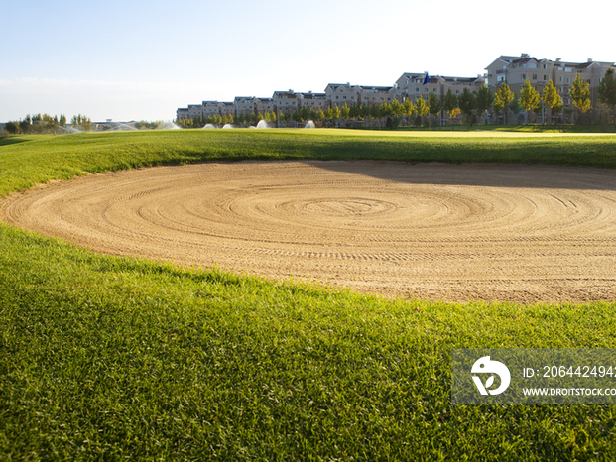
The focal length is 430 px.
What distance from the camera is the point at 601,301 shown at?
5.32 metres

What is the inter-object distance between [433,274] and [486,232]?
2876 millimetres

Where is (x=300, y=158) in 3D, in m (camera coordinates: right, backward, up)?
(-0.37, -19.73, 3.38)

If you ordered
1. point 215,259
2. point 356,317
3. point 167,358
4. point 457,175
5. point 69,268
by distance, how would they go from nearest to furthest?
point 167,358 < point 356,317 < point 69,268 < point 215,259 < point 457,175

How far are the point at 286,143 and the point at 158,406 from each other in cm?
2002

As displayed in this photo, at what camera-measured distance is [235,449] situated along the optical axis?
2762mm

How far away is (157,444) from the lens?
2.78m

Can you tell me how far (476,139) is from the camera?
23.6 metres

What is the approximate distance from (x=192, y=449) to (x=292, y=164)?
1619 centimetres

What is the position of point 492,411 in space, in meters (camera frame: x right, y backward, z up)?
(1.34, -3.15, -1.32)

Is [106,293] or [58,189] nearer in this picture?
[106,293]

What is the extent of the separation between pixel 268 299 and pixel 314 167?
1355 cm

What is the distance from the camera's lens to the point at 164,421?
9.65ft

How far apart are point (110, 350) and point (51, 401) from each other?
628 mm

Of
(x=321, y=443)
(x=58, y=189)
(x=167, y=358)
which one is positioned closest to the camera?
(x=321, y=443)

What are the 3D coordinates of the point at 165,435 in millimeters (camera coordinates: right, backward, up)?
(-968, -2854, -1386)

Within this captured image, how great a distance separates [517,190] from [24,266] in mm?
12540

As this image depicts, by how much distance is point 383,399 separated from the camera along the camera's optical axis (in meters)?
3.18

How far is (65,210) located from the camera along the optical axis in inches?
422

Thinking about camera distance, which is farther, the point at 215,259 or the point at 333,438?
the point at 215,259

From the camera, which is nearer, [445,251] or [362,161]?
[445,251]

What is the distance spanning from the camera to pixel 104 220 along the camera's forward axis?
9.73 metres

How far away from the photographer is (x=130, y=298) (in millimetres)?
4485
